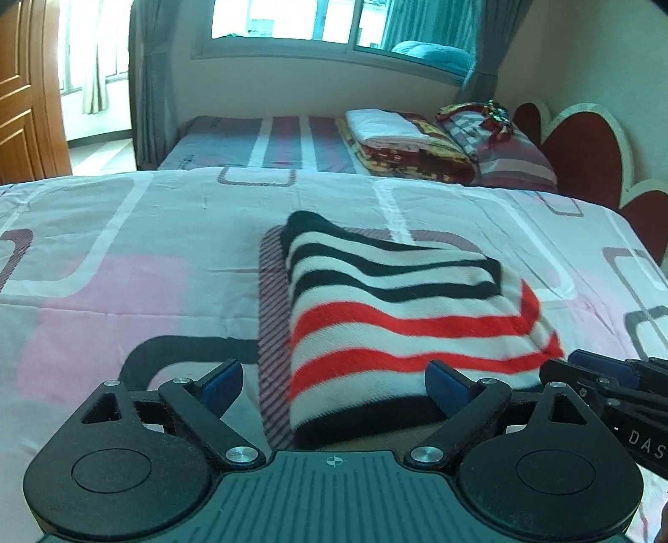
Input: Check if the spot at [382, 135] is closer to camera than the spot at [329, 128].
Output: Yes
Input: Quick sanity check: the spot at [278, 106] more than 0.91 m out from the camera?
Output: Yes
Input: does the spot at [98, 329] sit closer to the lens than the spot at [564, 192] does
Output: Yes
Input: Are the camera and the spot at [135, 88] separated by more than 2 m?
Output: No
